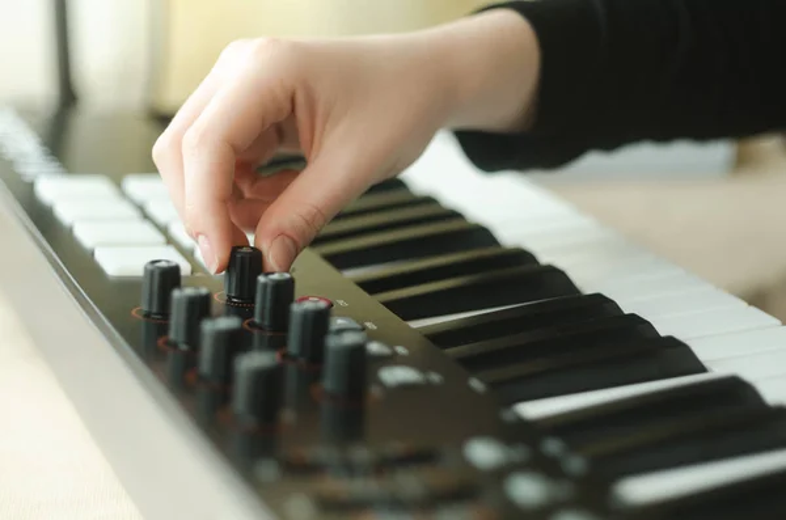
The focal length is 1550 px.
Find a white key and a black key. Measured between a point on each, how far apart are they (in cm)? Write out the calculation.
White key: at (600, 396), depth ~ 58.3 cm
Black key: at (594, 370), depth ~ 60.1 cm
Gap across the image ~ 0.9 cm
Depth gap = 60.1 - 58.3 = 1.8 cm
Total distance = sqrt(gap across the image**2 + depth gap**2) = sqrt(0.9**2 + 1.8**2) = 2.0 cm
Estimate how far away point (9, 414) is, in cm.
67.1
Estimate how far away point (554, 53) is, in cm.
82.0
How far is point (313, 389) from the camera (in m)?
0.542
